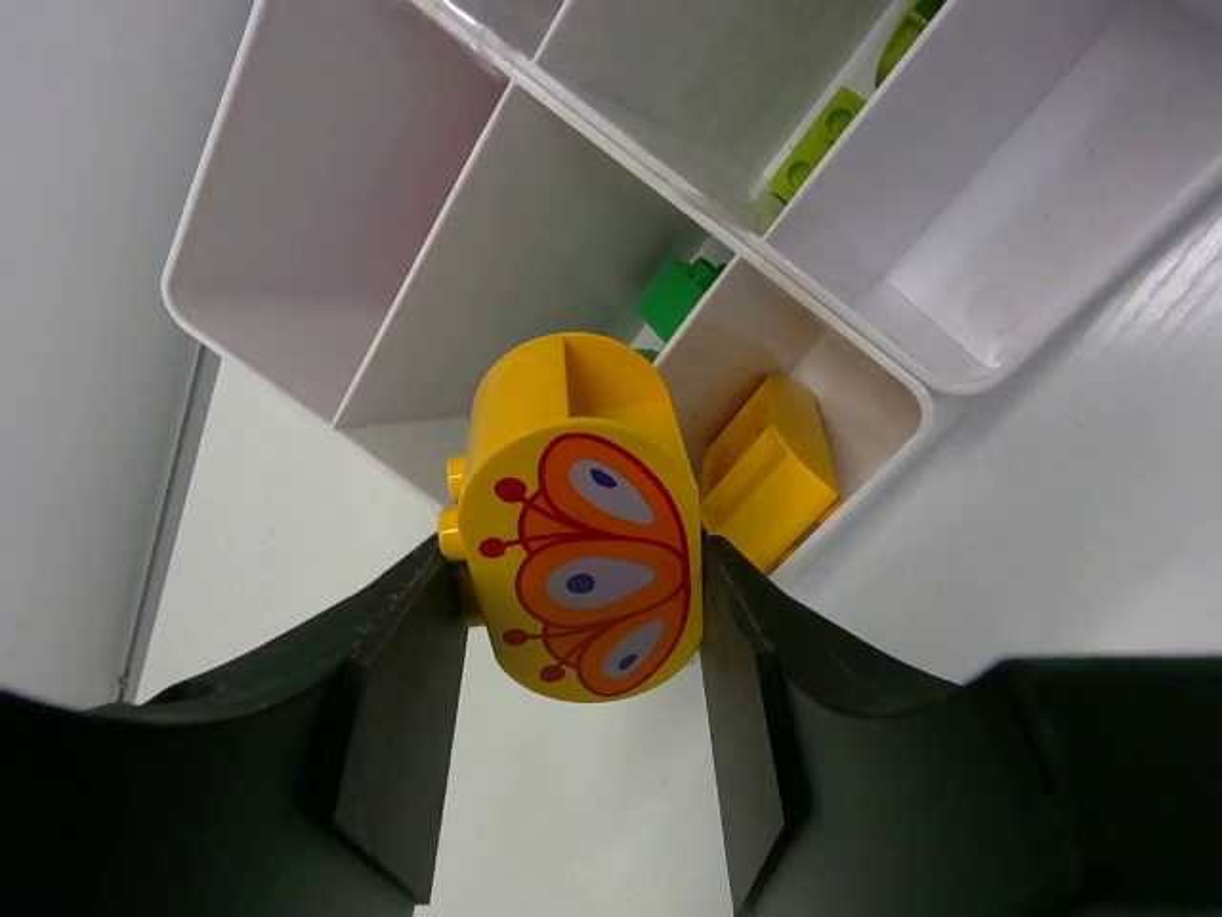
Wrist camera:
Question: If two balls were rolled at equal speed straight from the camera, one to the green brick @ <673, 297> and one to the yellow brick @ <583, 526>, which object would be hit later, the green brick @ <673, 297> or the yellow brick @ <583, 526>? Answer in JSON.
Answer: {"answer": "the green brick"}

Question: Suppose the planner mirrors the frame horizontally. Which side, right or left, holds the white compartment tray @ <287, 170>? Answer in JSON.
Answer: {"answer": "right"}

